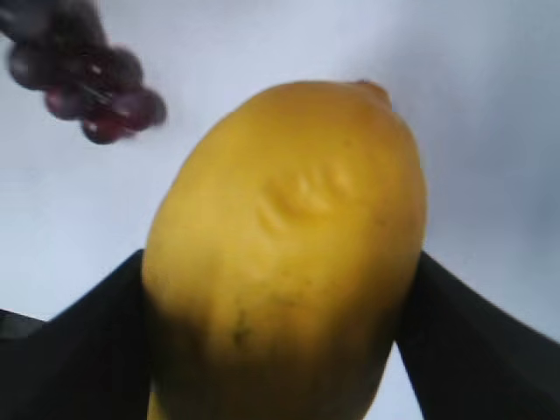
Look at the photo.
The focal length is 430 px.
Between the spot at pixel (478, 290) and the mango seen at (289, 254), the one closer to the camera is the mango seen at (289, 254).
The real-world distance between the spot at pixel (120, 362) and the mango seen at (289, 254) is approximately 2 inches.
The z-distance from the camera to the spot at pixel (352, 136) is 3 inches.
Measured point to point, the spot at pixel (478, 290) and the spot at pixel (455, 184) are 2 inches apart.
